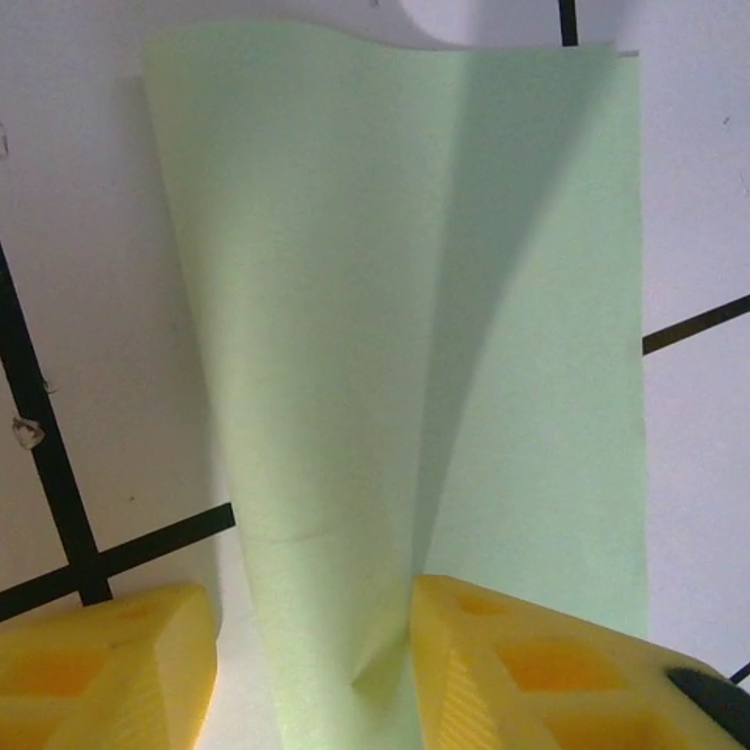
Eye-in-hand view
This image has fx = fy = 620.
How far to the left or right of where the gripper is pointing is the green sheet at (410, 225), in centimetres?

1.7 cm to the right

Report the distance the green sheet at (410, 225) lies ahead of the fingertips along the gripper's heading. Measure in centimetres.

around 2.7 cm

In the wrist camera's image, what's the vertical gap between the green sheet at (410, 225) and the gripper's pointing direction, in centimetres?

5.1 cm up

